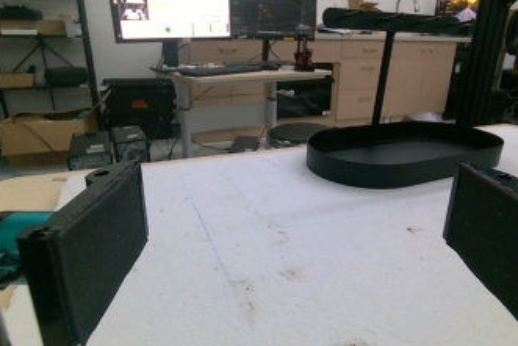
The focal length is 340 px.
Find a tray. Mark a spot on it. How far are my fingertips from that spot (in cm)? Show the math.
Where the fingertips would meet: at (290, 182), depth ≈ 11.4 cm
Tray: at (406, 154), depth ≈ 50.3 cm
Forward = object depth - fingertip depth = 50.3 - 11.4 = 38.9 cm
Right of the fingertips ≈ 20.5 cm
Down from the fingertips ≈ -1.6 cm
Distance = √(forward² + right² + down²) = √(38.9² + 20.5² + (-1.6)²) = 44.0 cm
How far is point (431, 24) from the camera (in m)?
0.49
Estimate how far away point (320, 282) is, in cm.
23.8
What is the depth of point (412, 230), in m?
0.30
